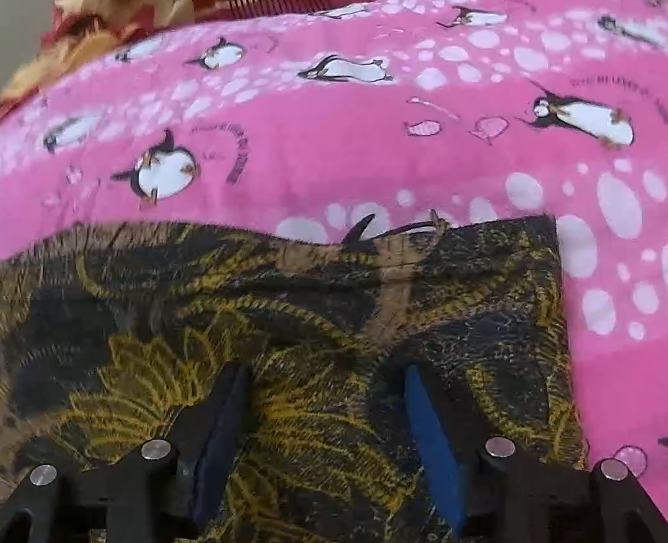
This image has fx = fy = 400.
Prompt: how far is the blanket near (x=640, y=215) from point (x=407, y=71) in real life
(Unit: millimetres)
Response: 125 millimetres

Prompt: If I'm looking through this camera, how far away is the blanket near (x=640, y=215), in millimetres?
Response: 109 millimetres

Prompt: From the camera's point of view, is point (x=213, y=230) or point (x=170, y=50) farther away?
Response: Point (x=170, y=50)

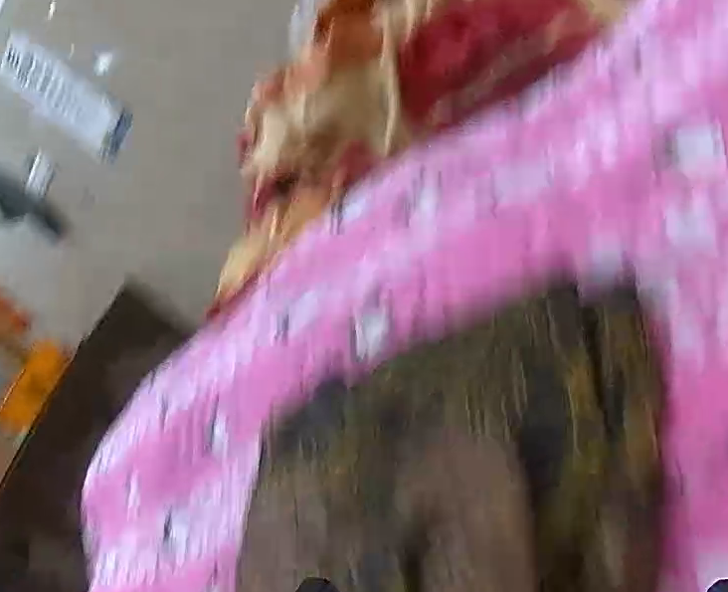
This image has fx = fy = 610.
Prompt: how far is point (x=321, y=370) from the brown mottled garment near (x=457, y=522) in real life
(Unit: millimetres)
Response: 180 millimetres

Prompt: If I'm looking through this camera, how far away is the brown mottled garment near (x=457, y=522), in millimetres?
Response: 176 millimetres

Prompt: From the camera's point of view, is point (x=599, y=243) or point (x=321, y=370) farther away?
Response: Point (x=321, y=370)

